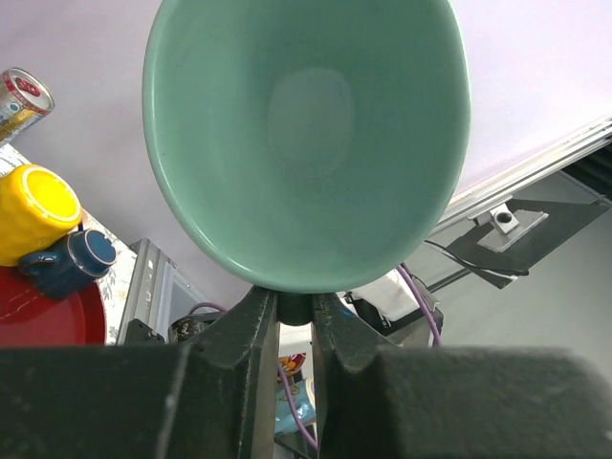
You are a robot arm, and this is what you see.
Does the spot at x=479, y=151 or the spot at x=423, y=223 sit farther from the camera? Reply in plain English.
=> Depth comparison of the spot at x=479, y=151 and the spot at x=423, y=223: the farther is the spot at x=479, y=151.
the spot at x=22, y=129 or the spot at x=355, y=222 nearer to camera
Reply in plain English.
=> In the comparison between the spot at x=22, y=129 and the spot at x=355, y=222, the closer to the camera is the spot at x=355, y=222.
Which is farther out, the spot at x=296, y=434 or the spot at x=596, y=52? Reply in plain English.
=> When the spot at x=296, y=434 and the spot at x=596, y=52 are compared by camera distance, the farther is the spot at x=296, y=434.
Find the distance between the spot at x=265, y=167 and the camera. In cm, please. Reply in plain English.
=> The depth of the spot at x=265, y=167 is 14.1 centimetres.
distance from the spot at x=479, y=151 to the spot at x=423, y=223, in cm? Reply in plain English.
=> The real-world distance between the spot at x=479, y=151 and the spot at x=423, y=223 is approximately 70.0 centimetres.
